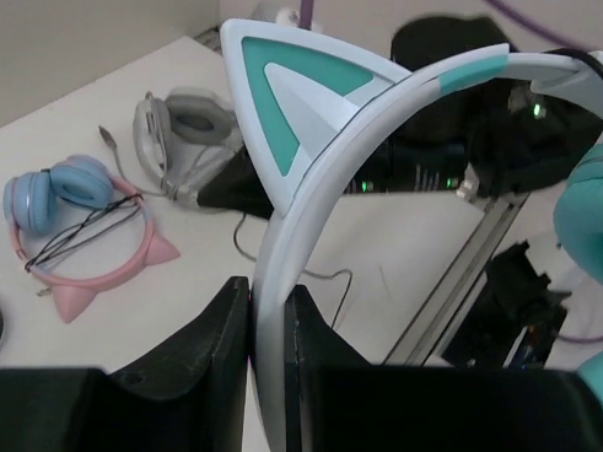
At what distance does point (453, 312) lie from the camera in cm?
68.2

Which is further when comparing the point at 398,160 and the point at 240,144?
the point at 240,144

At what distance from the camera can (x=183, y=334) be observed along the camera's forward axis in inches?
3.83

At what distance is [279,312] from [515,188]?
0.870 ft

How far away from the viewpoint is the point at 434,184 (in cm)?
33.8

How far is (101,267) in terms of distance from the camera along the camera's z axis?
639 mm

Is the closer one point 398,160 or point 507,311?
point 398,160

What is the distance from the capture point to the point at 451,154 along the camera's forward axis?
318mm

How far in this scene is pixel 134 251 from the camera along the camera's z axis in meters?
0.66

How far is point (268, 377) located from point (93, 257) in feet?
1.95

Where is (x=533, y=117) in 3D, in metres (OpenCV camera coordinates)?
(0.150, -0.070, 0.316)

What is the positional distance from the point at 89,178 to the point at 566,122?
0.56 meters

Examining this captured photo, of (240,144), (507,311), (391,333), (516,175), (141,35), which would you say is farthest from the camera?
(141,35)

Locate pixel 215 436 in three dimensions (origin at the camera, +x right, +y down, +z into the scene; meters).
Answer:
(-0.014, 0.035, 0.078)

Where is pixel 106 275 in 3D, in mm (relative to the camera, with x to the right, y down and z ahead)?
(-250, 64, 607)

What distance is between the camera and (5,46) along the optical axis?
0.70m

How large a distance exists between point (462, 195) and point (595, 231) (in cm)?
68.3

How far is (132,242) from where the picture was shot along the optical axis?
0.67 m

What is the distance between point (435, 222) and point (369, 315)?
8.50 inches

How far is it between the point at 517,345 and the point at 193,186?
49.5cm

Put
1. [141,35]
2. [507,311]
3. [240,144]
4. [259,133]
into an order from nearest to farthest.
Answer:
[259,133] → [507,311] → [240,144] → [141,35]

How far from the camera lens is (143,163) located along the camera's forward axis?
699mm
